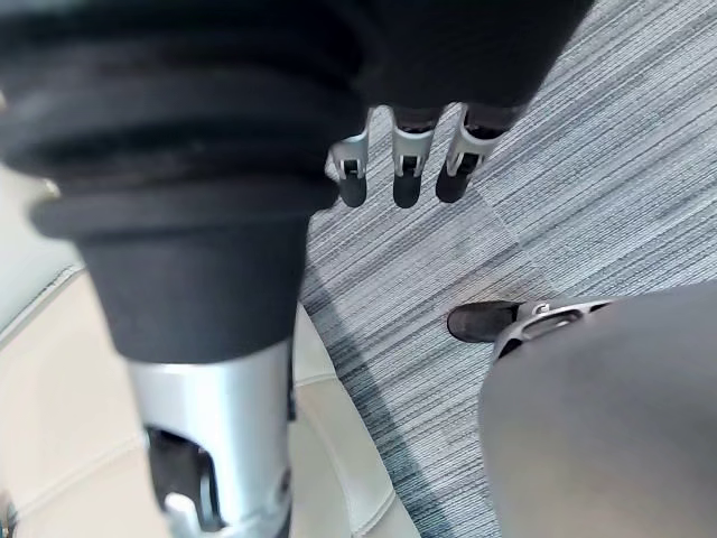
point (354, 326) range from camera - 24 in
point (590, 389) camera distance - 6 in
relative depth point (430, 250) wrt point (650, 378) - 18 in
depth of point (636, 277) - 19 in
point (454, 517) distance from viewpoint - 20 in
